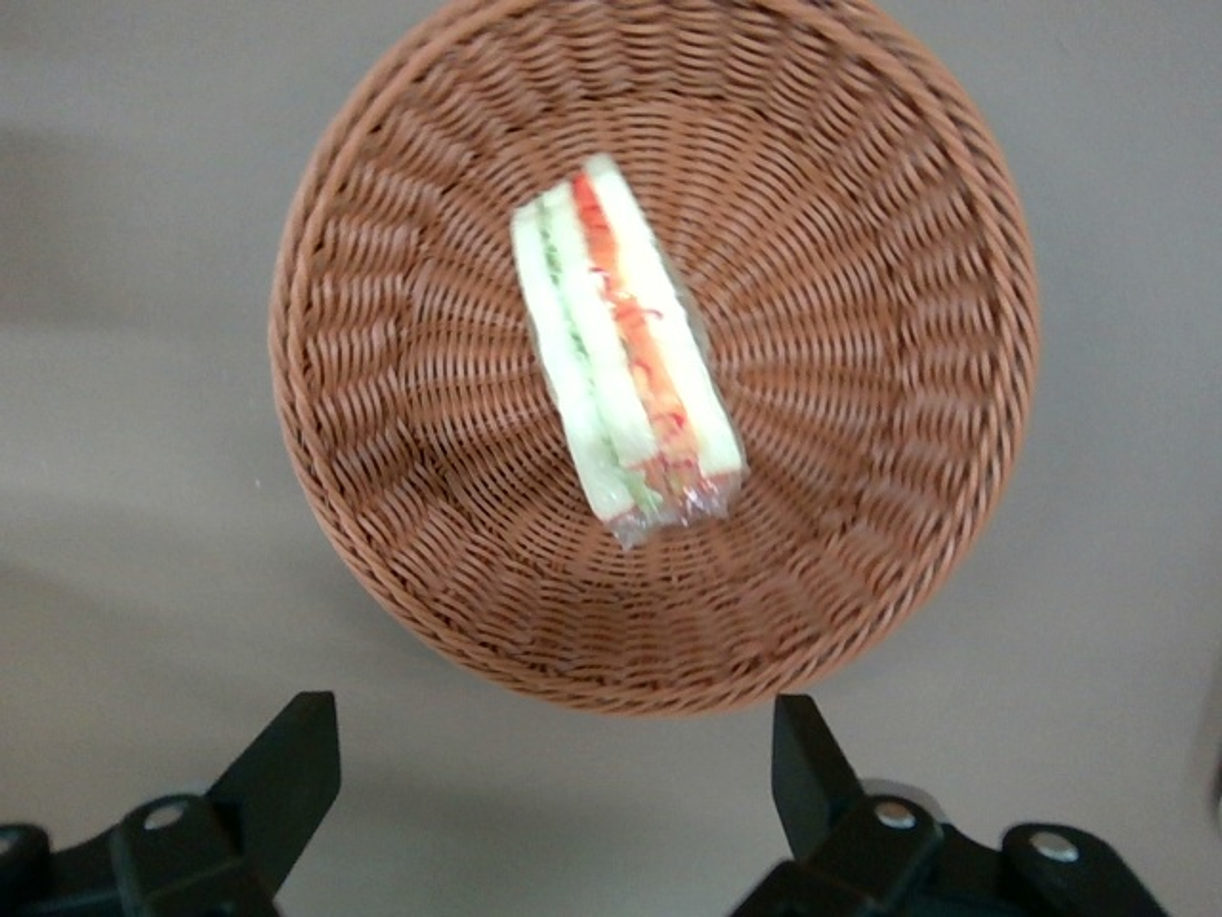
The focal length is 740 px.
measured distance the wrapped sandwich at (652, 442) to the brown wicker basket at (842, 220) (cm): 15.4
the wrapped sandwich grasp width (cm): 5.0
